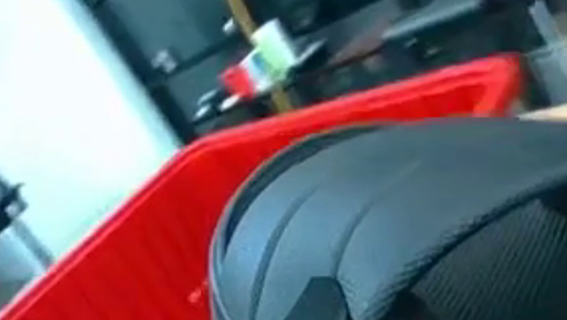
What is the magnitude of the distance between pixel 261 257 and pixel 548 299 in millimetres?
77

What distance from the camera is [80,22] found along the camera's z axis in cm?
500.1

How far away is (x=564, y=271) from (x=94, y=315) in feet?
1.943

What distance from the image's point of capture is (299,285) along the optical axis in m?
0.115

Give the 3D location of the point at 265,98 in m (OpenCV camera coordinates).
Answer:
(-0.083, -0.271, 2.895)

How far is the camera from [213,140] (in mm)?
803

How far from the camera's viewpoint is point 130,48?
539.0 centimetres

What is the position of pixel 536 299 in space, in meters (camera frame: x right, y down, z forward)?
(0.064, 0.035, 0.162)

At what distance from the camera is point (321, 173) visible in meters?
0.146

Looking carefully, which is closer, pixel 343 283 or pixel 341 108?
pixel 343 283

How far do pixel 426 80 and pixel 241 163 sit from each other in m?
0.261

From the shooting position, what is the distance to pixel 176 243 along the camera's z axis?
0.768 meters

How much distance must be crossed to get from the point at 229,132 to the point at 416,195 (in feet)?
2.250

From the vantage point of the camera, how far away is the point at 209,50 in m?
5.171

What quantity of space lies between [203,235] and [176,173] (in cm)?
8.5

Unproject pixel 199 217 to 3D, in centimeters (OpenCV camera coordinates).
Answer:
(-10.5, 7.3, 80.1)

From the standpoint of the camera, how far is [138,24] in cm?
527.6

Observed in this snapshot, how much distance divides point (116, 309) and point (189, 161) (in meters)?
0.204

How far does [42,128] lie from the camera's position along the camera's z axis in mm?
4677
